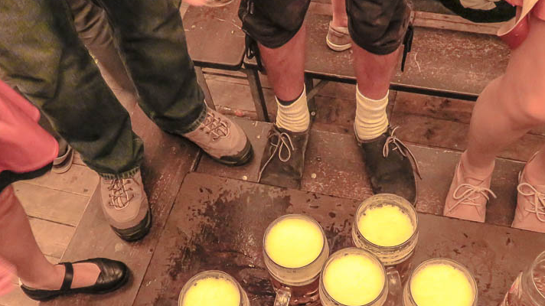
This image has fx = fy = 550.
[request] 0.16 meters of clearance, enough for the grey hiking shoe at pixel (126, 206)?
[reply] yes
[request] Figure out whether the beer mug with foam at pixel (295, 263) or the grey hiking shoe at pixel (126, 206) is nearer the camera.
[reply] the beer mug with foam
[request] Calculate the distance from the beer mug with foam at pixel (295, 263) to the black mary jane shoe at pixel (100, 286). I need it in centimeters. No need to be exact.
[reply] 55 centimeters
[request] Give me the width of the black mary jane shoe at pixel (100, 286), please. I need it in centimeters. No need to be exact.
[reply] 7 centimeters
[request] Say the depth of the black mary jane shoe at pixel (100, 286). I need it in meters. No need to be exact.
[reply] 1.19 meters
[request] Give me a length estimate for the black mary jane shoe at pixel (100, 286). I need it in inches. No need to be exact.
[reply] 9 inches
